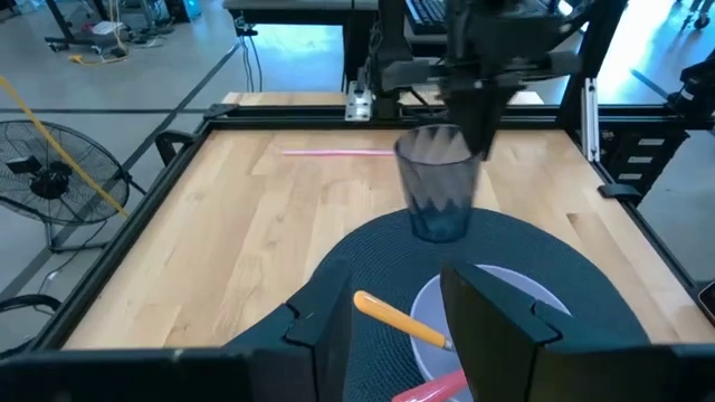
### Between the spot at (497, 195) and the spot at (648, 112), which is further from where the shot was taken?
The spot at (648, 112).

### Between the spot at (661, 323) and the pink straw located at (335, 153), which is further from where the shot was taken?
The pink straw located at (335, 153).

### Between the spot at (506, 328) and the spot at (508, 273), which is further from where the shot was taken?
The spot at (508, 273).

